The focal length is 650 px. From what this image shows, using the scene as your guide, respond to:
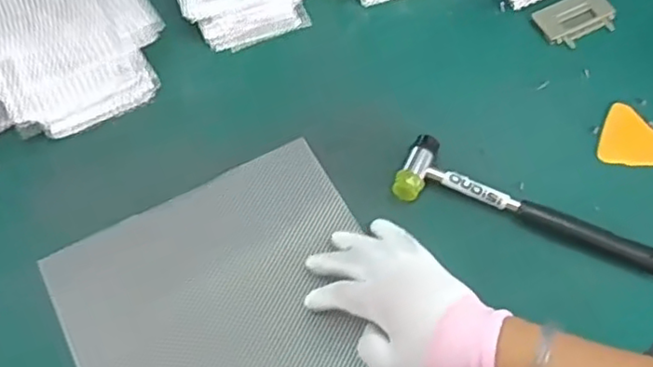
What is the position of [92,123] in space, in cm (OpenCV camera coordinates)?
(-21.4, -5.5, 64.7)

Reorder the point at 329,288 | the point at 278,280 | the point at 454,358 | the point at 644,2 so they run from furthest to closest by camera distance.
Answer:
1. the point at 644,2
2. the point at 278,280
3. the point at 329,288
4. the point at 454,358

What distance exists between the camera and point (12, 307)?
604 millimetres

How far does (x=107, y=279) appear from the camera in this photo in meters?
0.568

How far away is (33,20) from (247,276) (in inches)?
12.17

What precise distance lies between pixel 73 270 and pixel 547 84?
1.546 feet

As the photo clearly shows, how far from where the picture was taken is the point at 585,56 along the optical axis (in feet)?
2.134

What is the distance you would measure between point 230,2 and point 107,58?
127mm

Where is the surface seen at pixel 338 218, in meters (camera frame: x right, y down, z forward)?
(0.013, 0.032, 0.586)

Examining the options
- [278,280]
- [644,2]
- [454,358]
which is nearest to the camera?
[454,358]

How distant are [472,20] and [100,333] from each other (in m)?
0.474

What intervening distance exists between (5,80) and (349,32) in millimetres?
325

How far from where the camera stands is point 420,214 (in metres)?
0.586

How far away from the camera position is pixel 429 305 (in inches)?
19.23

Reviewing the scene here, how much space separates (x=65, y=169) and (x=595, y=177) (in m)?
0.496

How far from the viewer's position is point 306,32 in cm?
69.8

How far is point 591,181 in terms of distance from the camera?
1.887 feet

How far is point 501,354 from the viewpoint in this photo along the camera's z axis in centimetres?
45.7

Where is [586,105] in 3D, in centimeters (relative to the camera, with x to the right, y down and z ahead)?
(26.2, -7.8, 62.6)

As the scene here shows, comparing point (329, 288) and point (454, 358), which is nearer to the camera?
point (454, 358)

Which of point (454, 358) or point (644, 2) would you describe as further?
point (644, 2)

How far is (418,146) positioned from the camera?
1.934 ft
